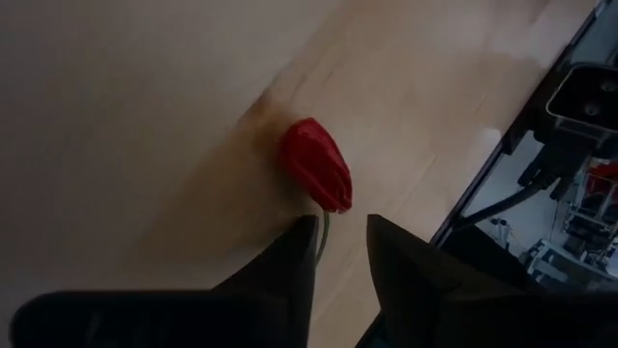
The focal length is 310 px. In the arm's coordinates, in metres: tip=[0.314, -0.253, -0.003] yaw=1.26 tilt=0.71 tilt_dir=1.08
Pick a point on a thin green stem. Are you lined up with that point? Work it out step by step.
Thin green stem: at (324, 229)
Spot straight below the gripper: (338, 230)
Error right in the image ≈ -0.006 m
Error up in the image ≈ 0.003 m
Image right, in the arm's axes = (cos(yaw), sin(yaw)) = (cos(1.26), sin(1.26)) = (0.306, 0.952)
Image up, in the arm's axes = (-sin(yaw), cos(yaw)) = (-0.952, 0.306)
Move = error right × image right + error up × image up = -0.006 × (0.306, 0.952) + 0.003 × (-0.952, 0.306) = (-0.005, -0.005) m
Target = tip + move = (0.314, -0.253) + (-0.005, -0.005) = (0.309, -0.258) m
Length of the move = √((-0.005)² + (-0.005)²) = 0.007 m
Lined up (within 0.02 m)? 0.007 < 0.02, so yes
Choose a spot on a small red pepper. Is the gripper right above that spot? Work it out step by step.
Small red pepper: at (316, 166)
Spot straight below the gripper: (338, 230)
Error right in the image ≈ -0.015 m
Error up in the image ≈ 0.032 m
Image right, in the arm's axes = (cos(yaw), sin(yaw)) = (cos(1.26), sin(1.26)) = (0.306, 0.952)
Image up, in the arm's axes = (-sin(yaw), cos(yaw)) = (-0.952, 0.306)
Move = error right × image right + error up × image up = -0.015 × (0.306, 0.952) + 0.032 × (-0.952, 0.306) = (-0.035, -0.004) m
Target = tip + move = (0.314, -0.253) + (-0.035, -0.004) = (0.279, -0.257) m
Length of the move = √((-0.035)² + (-0.004)²) = 0.035 m
Lined up (within 0.02 m)? 0.035 ≥ 0.02, so no
